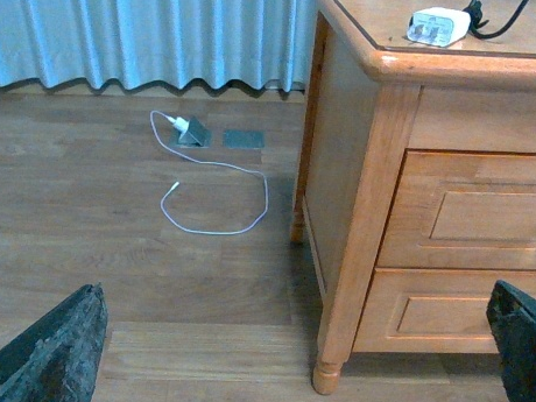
Relative to my fingertips, how far to the side is the drawer located at <469, 210> in centimeters? Roughly is fine. Just the number. Count right as positive.
+23
If the end effector travels 20 cm straight along where it's pointed, does it stop short of the drawer located at <469, 210>? True or false?
true
